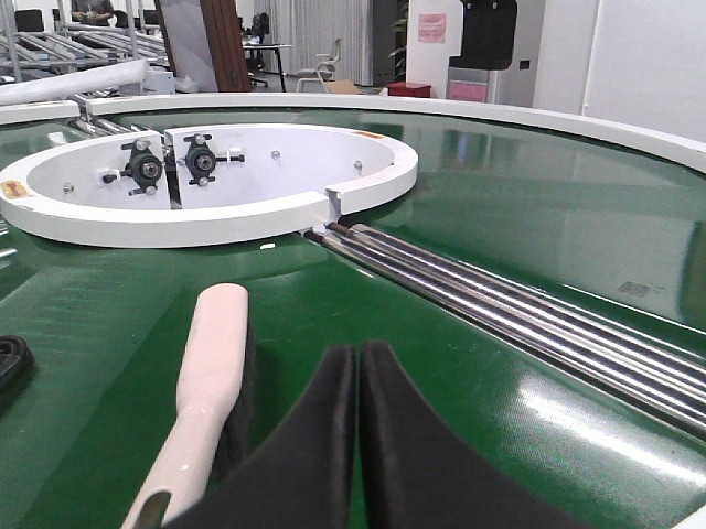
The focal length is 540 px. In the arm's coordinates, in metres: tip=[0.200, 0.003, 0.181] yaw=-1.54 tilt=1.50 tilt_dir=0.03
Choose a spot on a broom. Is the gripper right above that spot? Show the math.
Broom: at (211, 365)
Going straight down, the gripper lands: below the image
Offset right in the image ≈ -0.082 m
Offset up in the image ≈ 0.168 m
Image right, in the arm's axes = (cos(yaw), sin(yaw)) = (cos(-1.54), sin(-1.54)) = (0.031, -1.000)
Image up, in the arm's axes = (-sin(yaw), cos(yaw)) = (1.000, 0.031)
Move = offset right × image right + offset up × image up = -0.082 × (0.031, -1.000) + 0.168 × (1.000, 0.031) = (0.165, 0.087) m
Goal = tip + move = (0.200, 0.003) + (0.165, 0.087) = (0.365, 0.090) m
Distance to move = √(0.165² + 0.087²) = 0.187 m
Lined up (within 0.02 m)? 0.187 ≥ 0.02, so no
